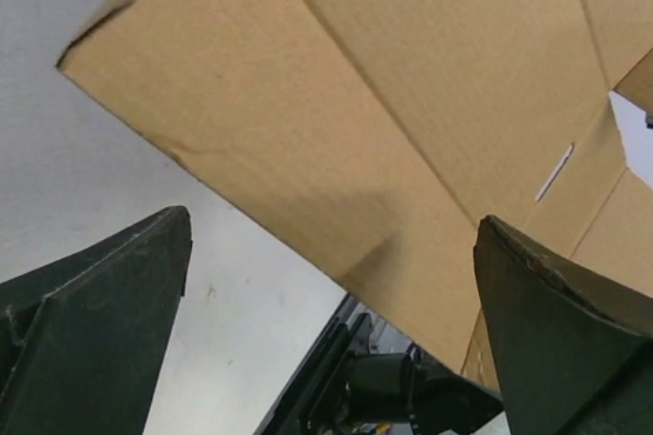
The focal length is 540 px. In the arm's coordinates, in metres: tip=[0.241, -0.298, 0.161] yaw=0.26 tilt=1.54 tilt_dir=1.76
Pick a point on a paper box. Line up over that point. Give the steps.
Paper box: at (435, 32)
Spot straight below the gripper: (330, 223)
Error right in the image ≈ -0.023 m (measured parallel to the ground, though from here the point appears right of the landing spot)
Error up in the image ≈ 0.039 m
Image right, in the arm's axes = (cos(yaw), sin(yaw)) = (cos(0.26), sin(0.26)) = (0.966, 0.257)
Image up, in the arm's axes = (-sin(yaw), cos(yaw)) = (-0.257, 0.966)
Move = error right · image right + error up · image up = -0.023 · (0.966, 0.257) + 0.039 · (-0.257, 0.966) = (-0.032, 0.032) m
New position = tip + move = (0.241, -0.298) + (-0.032, 0.032) = (0.209, -0.266) m
Distance to move = √((-0.032)² + 0.032²) = 0.045 m
Lined up already (within 0.02 m)? 0.045 ≥ 0.02, so no
